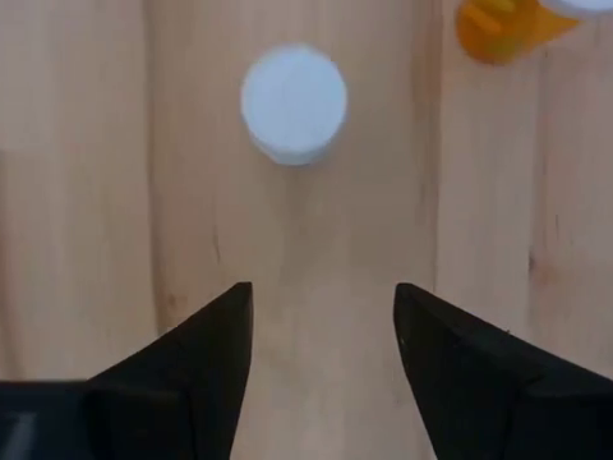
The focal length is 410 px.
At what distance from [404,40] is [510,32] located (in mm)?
49

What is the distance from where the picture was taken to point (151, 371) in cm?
6.0

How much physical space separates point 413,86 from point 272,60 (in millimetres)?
96

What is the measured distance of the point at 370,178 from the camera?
20.4cm

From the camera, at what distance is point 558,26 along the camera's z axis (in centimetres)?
14.8

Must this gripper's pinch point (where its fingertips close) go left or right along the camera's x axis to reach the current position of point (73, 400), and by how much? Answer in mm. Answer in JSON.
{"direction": "left", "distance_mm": 26}

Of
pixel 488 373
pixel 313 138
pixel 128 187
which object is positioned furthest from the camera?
pixel 128 187

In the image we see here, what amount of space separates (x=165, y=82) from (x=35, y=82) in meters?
0.06

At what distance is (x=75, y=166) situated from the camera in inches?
7.74

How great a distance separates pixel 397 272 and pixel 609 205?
0.369 ft

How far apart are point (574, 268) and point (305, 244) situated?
13.8cm

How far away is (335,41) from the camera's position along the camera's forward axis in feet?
0.65

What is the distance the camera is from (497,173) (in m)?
0.21

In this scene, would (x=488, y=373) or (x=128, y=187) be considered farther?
(x=128, y=187)

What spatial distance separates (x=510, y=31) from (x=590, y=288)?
0.14 m

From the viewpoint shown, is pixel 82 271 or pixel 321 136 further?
pixel 82 271

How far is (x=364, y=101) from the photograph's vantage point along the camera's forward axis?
201 mm

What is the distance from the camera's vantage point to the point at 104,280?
0.663 ft

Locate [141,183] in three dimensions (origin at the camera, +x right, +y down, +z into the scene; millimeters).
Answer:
(-81, -23, 199)

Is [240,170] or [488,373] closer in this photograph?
[488,373]

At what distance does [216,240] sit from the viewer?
20.3 cm

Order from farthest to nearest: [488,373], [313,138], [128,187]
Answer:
[128,187]
[313,138]
[488,373]

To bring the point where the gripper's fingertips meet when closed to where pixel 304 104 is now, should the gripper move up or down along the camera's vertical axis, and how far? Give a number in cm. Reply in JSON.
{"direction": "up", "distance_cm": 6.0}

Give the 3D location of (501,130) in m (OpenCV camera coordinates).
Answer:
(0.095, -0.049, 0.206)

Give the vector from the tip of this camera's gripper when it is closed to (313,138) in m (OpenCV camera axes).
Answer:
(-0.004, -0.049, 0.024)

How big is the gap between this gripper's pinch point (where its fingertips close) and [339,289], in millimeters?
100

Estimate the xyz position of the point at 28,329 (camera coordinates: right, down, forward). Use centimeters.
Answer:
(-14.0, 5.0, 20.2)
